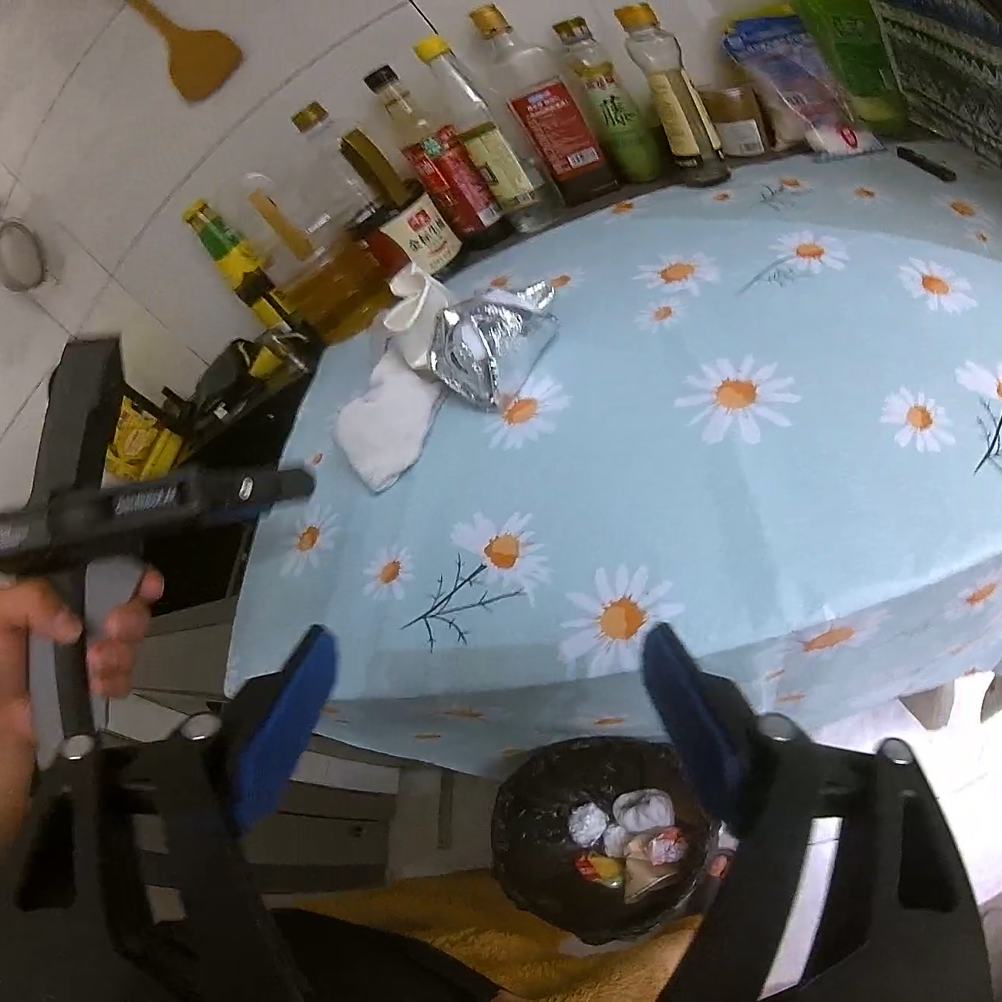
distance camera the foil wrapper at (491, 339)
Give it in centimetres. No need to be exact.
~27 centimetres
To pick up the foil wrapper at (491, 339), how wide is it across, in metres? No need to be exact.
~0.07 metres
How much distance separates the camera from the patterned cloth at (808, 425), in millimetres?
~187 millimetres
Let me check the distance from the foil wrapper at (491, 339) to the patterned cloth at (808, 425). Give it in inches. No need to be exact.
~7 inches
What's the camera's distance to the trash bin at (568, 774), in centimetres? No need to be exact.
~50 centimetres
